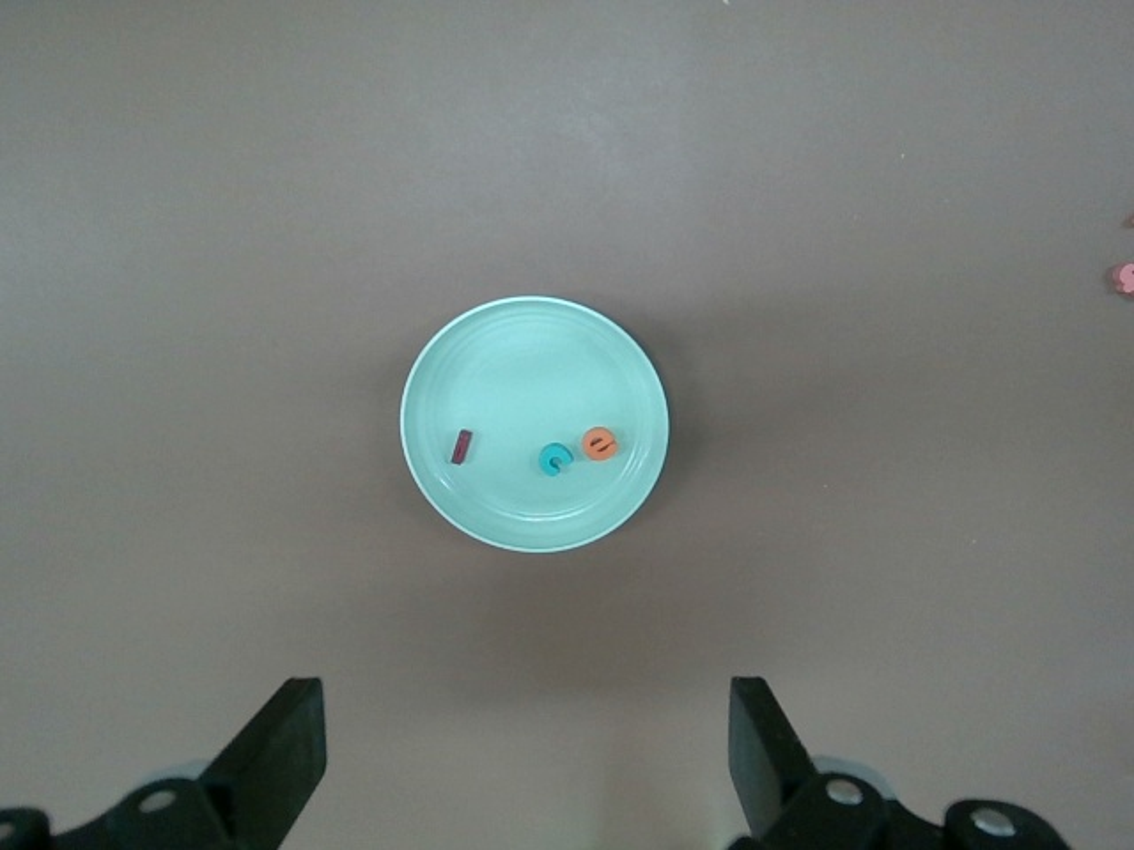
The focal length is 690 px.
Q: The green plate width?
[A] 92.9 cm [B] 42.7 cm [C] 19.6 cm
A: C
